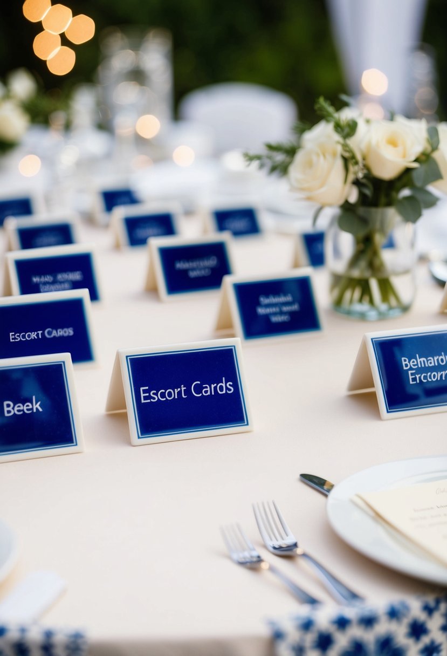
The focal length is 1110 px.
the clear glass vase at (372, 266)/the tented place card at (180, 391) closer to camera ... tented place card
the white rose at (321, 173) distance from lens (m) ... 1.029
camera range to the silver fork at (289, 547) (m) ... 0.782
estimated depth of pixel (181, 308) (m) ... 1.194
pixel (410, 442) camera range (m) ... 0.910
